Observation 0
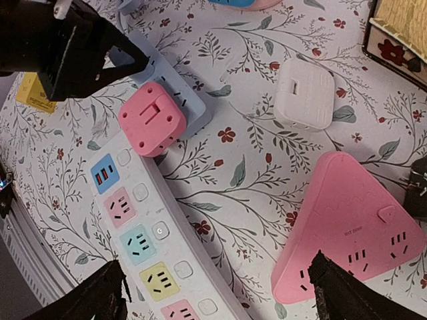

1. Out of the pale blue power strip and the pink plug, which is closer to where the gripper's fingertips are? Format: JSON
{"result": "pink plug"}
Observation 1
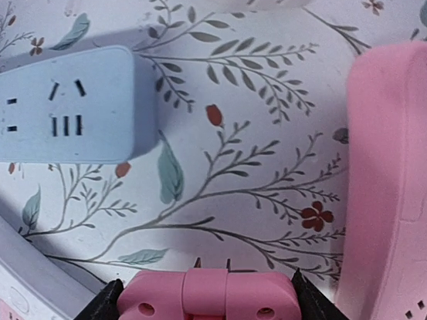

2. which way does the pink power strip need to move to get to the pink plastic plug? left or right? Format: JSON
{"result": "left"}
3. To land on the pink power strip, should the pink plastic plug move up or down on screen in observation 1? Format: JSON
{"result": "up"}
